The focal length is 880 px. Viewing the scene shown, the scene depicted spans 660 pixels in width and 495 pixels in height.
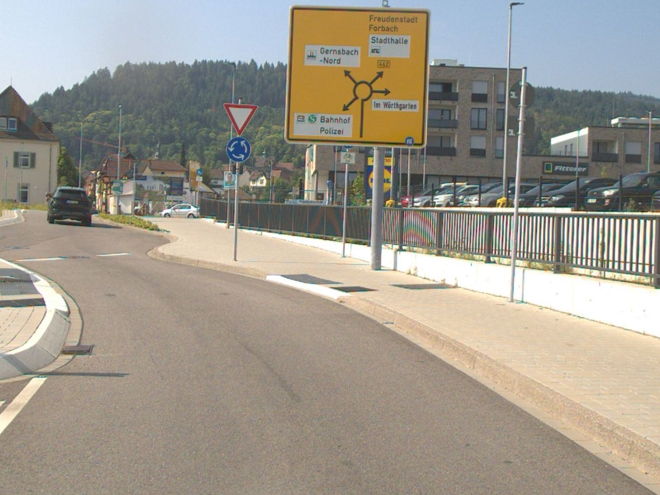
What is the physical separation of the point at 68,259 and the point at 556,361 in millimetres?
15451

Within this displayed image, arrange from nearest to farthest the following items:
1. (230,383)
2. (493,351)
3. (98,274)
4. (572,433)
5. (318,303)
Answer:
(572,433)
(230,383)
(493,351)
(318,303)
(98,274)

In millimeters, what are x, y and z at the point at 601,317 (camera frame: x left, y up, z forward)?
(-3416, -836, 11300)

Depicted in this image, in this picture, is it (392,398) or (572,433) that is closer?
(572,433)

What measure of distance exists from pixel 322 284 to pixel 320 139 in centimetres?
460

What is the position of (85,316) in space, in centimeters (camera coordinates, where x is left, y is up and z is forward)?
(317, -86, 1132)

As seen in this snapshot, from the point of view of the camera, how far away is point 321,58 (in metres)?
19.3

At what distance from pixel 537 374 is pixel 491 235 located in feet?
25.2

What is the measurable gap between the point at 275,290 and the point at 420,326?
17.0 ft

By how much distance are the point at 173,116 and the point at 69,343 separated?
38.8 feet

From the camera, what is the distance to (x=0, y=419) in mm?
6026

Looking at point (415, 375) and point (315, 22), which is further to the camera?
point (315, 22)

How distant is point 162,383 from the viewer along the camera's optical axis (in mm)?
7523

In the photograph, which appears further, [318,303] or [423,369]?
[318,303]

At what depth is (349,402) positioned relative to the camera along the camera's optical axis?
22.5 feet

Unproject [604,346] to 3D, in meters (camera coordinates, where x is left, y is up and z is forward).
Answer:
(-2.78, -0.95, 9.09)

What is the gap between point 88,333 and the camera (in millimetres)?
10074

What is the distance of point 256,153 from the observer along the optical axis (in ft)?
63.3

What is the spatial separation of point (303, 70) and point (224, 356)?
11.5 metres

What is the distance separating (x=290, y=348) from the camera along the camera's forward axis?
929 cm

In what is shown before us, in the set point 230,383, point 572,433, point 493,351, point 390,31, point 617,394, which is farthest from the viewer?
point 390,31

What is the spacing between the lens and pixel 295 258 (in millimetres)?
21394

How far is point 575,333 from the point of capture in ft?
32.8
